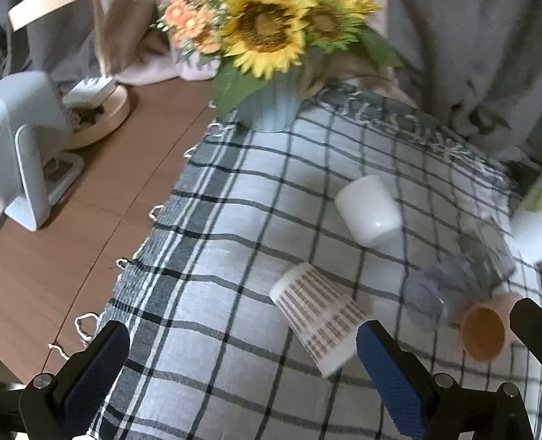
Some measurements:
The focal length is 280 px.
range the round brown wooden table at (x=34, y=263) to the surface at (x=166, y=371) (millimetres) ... 233
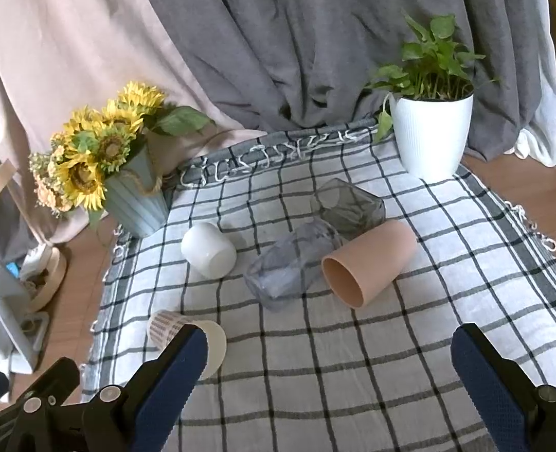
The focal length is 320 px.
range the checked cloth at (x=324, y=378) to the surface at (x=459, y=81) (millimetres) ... 458
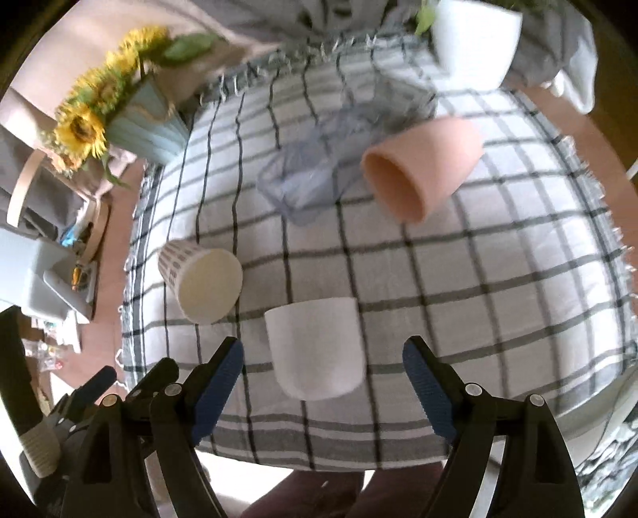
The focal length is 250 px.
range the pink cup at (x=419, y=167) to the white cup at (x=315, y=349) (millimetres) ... 139
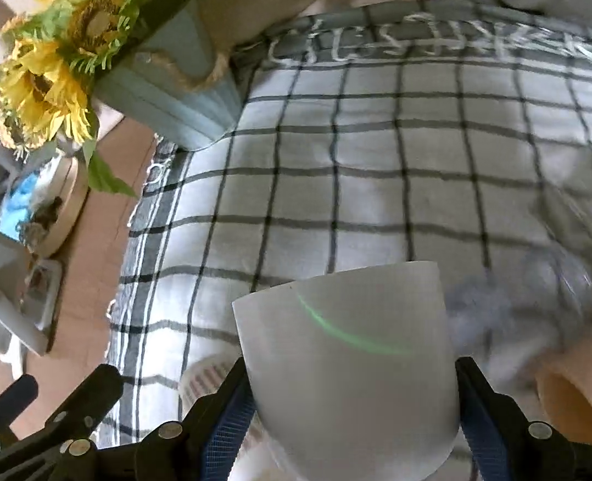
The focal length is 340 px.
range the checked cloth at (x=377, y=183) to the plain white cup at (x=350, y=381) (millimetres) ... 219
